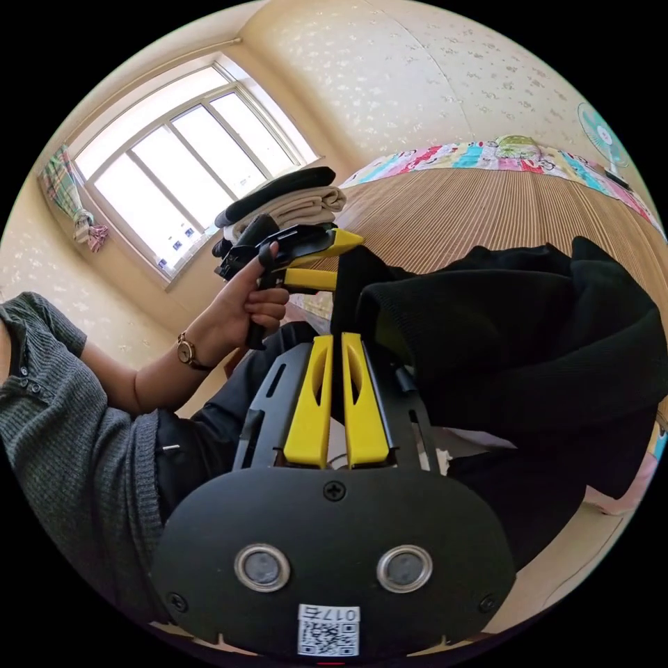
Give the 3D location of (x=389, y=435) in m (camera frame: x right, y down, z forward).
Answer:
(0.020, 0.034, 0.064)

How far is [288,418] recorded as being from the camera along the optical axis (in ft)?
0.231

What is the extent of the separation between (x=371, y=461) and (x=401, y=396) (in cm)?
3.1

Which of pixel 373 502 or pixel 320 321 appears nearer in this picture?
pixel 373 502

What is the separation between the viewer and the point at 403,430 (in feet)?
0.215

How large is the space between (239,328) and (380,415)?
0.657ft

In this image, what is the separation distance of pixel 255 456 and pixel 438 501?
6.0 cm

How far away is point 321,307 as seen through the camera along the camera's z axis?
407 millimetres

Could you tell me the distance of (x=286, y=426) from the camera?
68mm

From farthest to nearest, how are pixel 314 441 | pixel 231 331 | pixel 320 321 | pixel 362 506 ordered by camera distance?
pixel 320 321
pixel 231 331
pixel 314 441
pixel 362 506

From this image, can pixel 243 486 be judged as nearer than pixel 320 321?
Yes

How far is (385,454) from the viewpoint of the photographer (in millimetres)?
59

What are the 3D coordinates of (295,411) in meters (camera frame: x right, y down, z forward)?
(-0.015, 0.028, 0.073)

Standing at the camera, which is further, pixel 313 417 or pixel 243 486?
pixel 313 417

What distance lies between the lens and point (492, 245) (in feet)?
0.844

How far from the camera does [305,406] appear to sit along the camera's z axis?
0.247 feet

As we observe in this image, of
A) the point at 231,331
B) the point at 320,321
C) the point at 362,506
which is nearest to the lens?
the point at 362,506

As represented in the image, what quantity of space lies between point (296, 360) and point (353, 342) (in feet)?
0.114

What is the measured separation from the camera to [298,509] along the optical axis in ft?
0.131

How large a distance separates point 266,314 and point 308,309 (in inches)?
8.47

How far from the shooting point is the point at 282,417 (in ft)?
0.231

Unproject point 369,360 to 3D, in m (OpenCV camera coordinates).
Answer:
(0.018, 0.010, 0.097)
